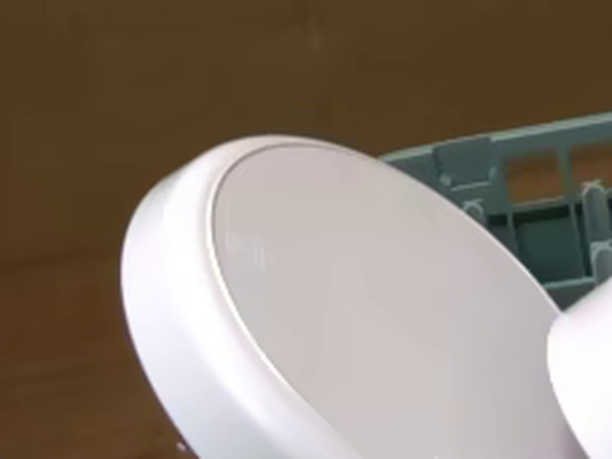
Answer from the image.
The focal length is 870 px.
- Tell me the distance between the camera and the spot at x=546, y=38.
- The spot at x=546, y=38 sits about 0.574 m away.
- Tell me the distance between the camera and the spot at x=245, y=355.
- The spot at x=245, y=355 sits about 0.223 m away.
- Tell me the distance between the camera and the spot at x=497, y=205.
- The spot at x=497, y=205 sits about 0.434 m away.
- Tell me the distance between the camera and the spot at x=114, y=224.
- The spot at x=114, y=224 sits about 0.709 m away.
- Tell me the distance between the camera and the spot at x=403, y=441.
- The spot at x=403, y=441 sits about 0.233 m away.
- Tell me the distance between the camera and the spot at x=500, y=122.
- The spot at x=500, y=122 sits about 0.609 m away.
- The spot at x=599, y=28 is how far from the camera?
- It's roughly 0.564 m from the lens.
